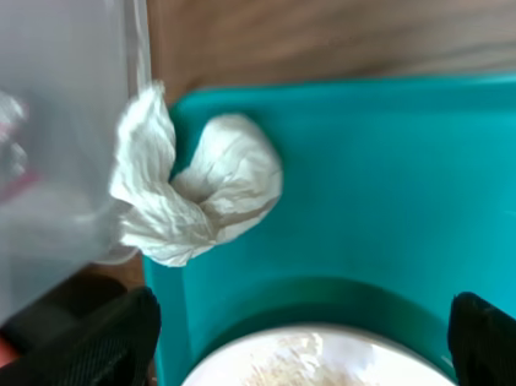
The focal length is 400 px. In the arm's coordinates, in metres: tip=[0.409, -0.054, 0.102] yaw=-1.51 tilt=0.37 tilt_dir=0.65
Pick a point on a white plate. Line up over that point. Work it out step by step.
White plate: at (302, 355)
Where the gripper would land: (348, 207)
Error right in the picture: about -0.021 m
Error up in the picture: about -0.079 m
Picture right, in the arm's axes = (cos(yaw), sin(yaw)) = (cos(-1.51), sin(-1.51)) = (0.061, -0.998)
Picture up, in the arm's axes = (-sin(yaw), cos(yaw)) = (0.998, 0.061)
Move = error right * picture right + error up * picture up = -0.021 * (0.061, -0.998) + (-0.079) * (0.998, 0.061) = (-0.080, 0.016) m
New position = tip + move = (0.409, -0.054) + (-0.080, 0.016) = (0.329, -0.038) m
Distance to move = sqrt((-0.080)^2 + 0.016^2) = 0.082 m
Lined up to begin with (within 0.02 m)? 0.082 >= 0.02, so no
